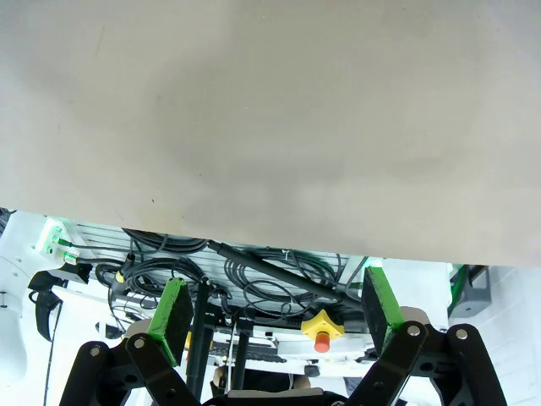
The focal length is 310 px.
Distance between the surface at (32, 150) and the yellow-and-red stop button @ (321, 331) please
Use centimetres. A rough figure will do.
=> 68 centimetres
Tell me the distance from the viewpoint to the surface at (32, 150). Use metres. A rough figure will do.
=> 0.22 metres
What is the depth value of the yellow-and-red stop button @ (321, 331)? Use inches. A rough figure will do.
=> 27 inches
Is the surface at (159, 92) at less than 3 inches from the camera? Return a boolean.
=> false
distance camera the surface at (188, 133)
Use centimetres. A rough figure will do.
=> 20 centimetres
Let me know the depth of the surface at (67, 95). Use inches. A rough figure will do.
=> 7 inches
